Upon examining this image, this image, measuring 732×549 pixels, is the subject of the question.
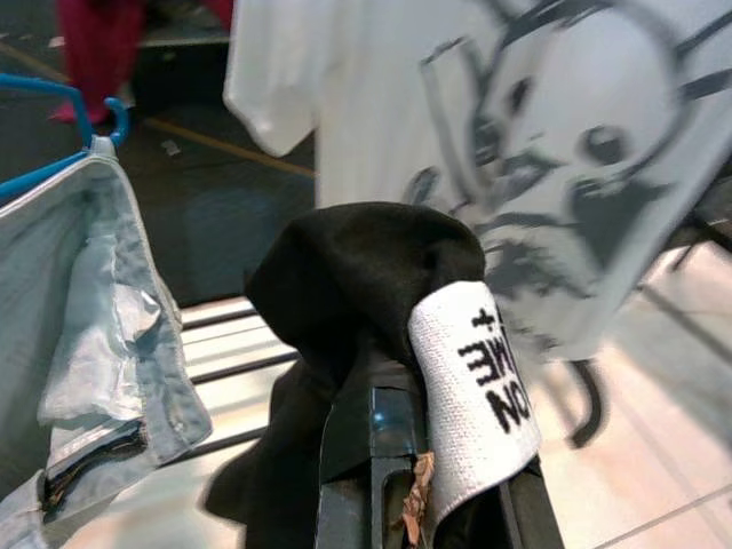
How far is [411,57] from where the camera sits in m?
0.377

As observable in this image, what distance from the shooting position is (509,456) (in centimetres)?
6.5

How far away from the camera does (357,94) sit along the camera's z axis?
419 millimetres

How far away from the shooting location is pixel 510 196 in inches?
15.70

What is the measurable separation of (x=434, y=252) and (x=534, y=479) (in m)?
0.047

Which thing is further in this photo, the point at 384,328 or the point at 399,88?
the point at 399,88

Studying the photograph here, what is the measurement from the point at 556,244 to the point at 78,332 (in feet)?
1.220

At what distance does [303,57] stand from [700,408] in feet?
3.188

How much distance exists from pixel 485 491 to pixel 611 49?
0.337 m

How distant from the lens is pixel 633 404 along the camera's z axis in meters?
0.894

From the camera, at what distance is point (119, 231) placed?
1.034 ft

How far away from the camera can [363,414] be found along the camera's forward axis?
7.0 centimetres

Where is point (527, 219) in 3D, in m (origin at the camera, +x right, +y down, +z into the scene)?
(0.139, -0.044, 0.403)

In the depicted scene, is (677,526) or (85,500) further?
(677,526)

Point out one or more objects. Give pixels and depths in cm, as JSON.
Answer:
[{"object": "black garment", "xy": [353, 276], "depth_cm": 9.6}, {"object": "white label", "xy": [479, 389], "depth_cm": 7.0}]

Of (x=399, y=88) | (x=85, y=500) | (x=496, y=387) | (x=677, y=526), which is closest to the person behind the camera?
(x=496, y=387)

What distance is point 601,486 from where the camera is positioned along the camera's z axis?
0.790 metres

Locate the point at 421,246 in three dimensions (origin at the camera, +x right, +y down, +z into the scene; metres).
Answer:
(0.012, -0.005, 0.101)
